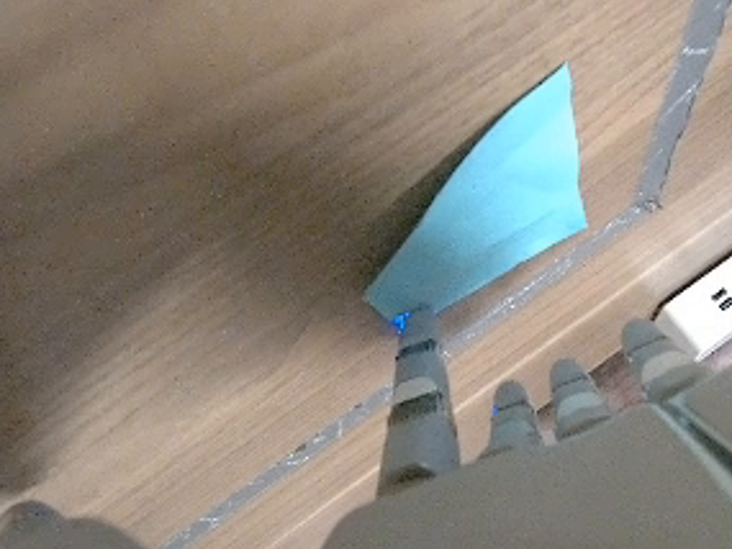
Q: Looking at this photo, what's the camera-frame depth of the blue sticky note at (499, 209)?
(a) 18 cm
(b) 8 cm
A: a
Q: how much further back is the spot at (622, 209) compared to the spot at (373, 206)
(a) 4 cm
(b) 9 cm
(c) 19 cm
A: b
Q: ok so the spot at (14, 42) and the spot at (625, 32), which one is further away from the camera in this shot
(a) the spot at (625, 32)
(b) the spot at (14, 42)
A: a
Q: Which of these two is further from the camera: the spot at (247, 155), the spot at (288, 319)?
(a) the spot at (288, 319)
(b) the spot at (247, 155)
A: a
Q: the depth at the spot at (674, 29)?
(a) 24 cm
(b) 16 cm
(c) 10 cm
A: b
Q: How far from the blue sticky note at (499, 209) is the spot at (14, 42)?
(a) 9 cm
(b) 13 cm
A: b
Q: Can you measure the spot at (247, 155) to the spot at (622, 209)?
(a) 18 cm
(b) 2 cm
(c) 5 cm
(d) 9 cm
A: a
